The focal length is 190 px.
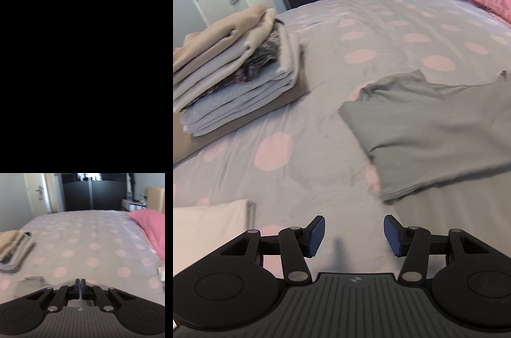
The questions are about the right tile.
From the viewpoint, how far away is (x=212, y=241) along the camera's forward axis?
0.216 m

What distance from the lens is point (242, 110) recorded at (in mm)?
316

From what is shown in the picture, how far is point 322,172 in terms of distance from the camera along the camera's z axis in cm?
24.9

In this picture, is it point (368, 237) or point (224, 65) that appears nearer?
point (368, 237)

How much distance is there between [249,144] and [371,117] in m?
0.208

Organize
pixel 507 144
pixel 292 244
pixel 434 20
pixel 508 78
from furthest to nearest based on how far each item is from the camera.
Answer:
pixel 434 20 → pixel 508 78 → pixel 507 144 → pixel 292 244

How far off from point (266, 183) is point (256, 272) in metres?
0.215

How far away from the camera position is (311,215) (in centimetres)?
22.4

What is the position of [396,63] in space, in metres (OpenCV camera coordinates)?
(0.106, -0.213, 0.341)

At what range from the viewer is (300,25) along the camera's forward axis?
2.079ft

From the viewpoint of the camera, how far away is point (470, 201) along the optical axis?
0.591 feet

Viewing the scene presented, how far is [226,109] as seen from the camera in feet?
0.983

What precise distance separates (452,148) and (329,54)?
0.364 m

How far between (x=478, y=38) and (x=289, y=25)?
0.758 metres

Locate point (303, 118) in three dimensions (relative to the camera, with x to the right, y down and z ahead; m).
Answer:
(-0.064, -0.083, 0.307)

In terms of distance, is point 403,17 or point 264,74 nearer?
point 264,74

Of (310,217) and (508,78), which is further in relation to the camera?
(508,78)

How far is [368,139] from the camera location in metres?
0.250

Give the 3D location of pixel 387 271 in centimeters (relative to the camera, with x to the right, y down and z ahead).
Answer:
(4.5, 10.4, 17.6)

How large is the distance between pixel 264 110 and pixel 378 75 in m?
0.218

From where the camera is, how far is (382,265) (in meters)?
0.180

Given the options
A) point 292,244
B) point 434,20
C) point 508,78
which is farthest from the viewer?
point 434,20

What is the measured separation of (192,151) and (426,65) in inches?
20.96
